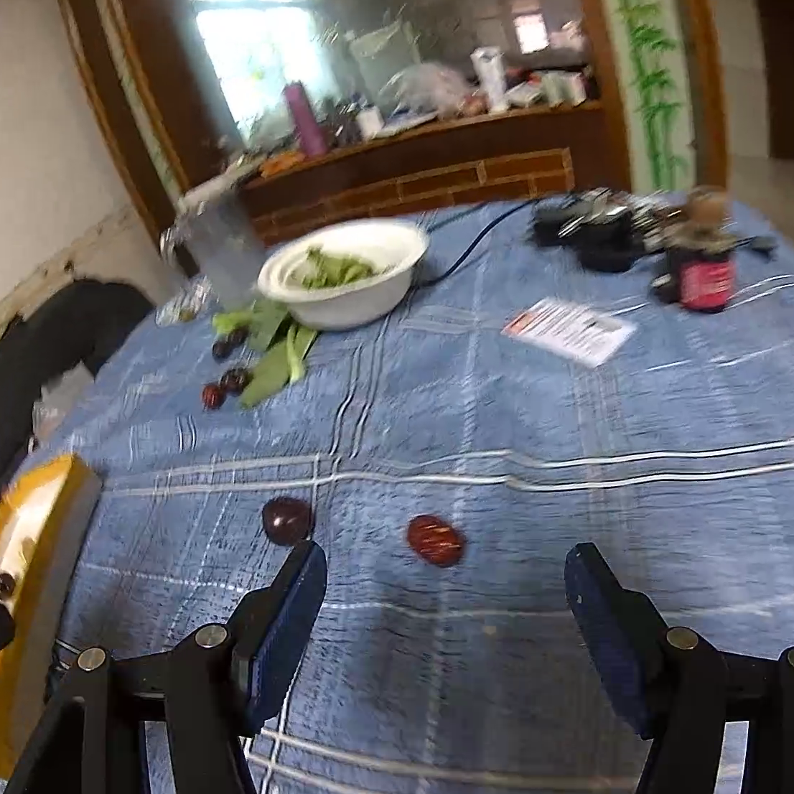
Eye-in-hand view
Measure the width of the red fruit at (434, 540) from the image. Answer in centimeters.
Roughly 2.1 cm
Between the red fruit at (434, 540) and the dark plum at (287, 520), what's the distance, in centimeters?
Roughly 8.0 cm
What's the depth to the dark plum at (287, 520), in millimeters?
Roughly 215 mm
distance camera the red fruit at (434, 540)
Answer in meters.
Roughly 0.192 m
